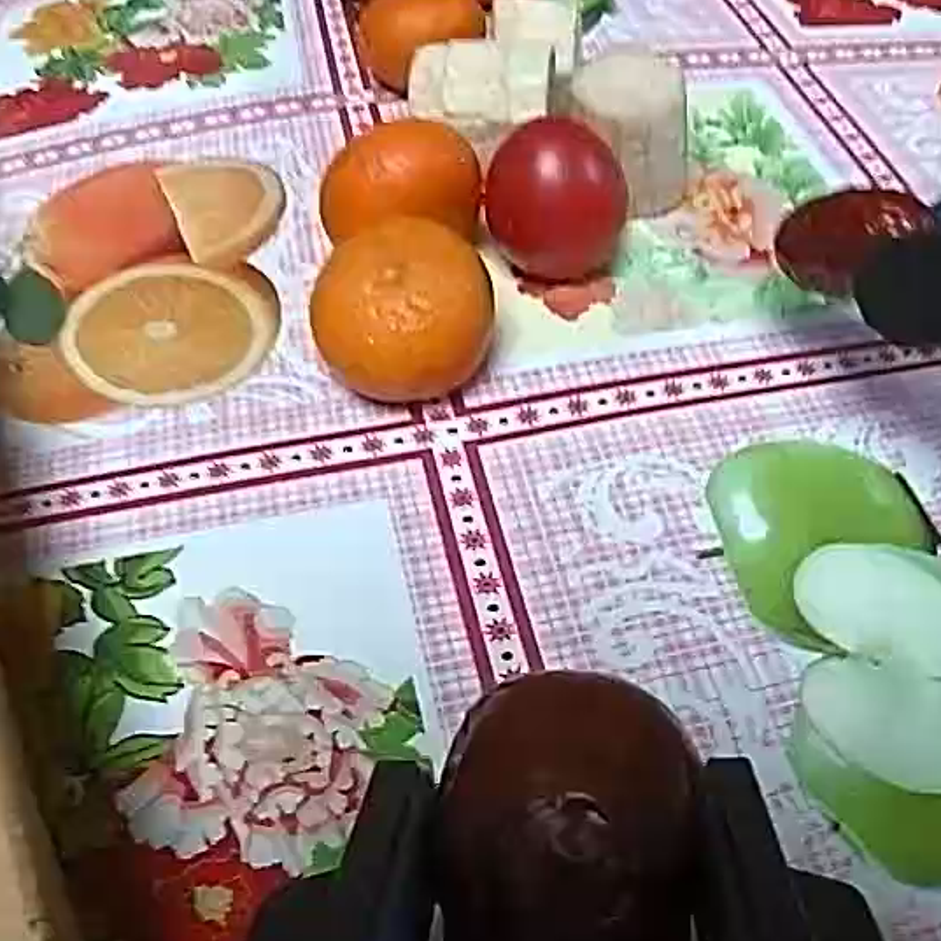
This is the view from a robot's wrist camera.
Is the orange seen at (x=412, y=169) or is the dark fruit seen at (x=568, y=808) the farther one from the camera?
orange
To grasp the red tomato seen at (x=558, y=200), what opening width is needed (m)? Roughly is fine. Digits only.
0.03
